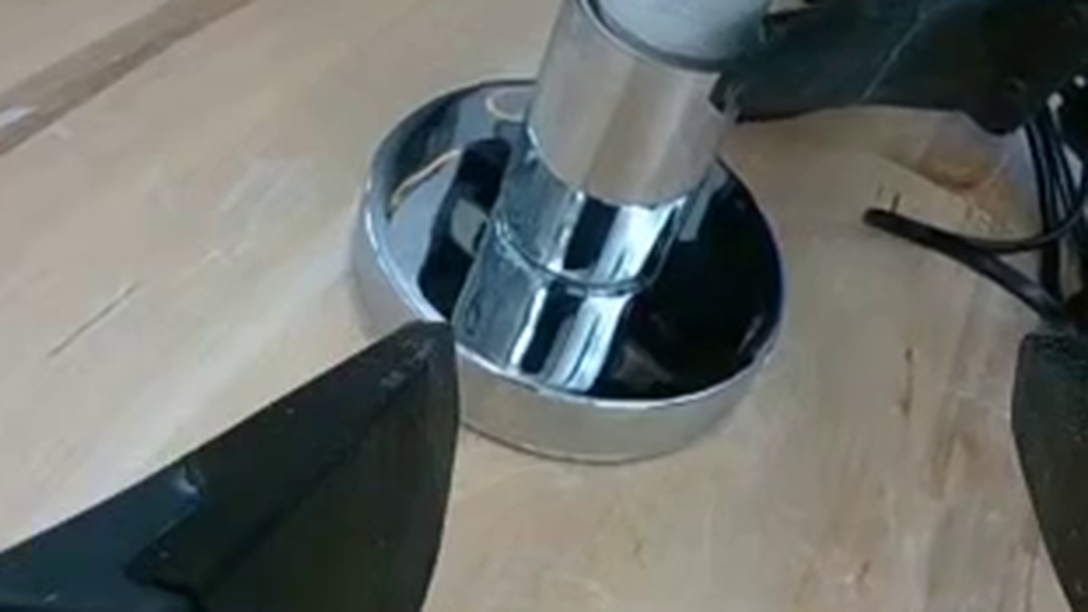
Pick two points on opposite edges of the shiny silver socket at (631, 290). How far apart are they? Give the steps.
Physical size ≈ 9.9 cm
Edges: (439, 98), (738, 397)
Size in pixels = √((738 − 439)² + (397 − 98)²) = 423 px
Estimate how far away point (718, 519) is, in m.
0.232
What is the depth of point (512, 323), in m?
0.225
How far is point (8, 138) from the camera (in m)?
0.247
